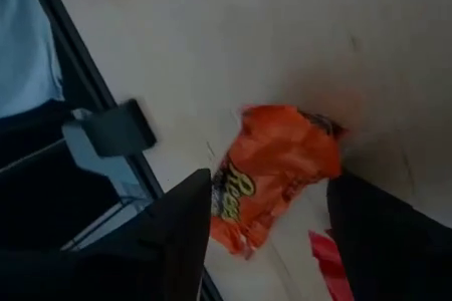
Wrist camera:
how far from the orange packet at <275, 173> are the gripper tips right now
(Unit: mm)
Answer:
about 16 mm
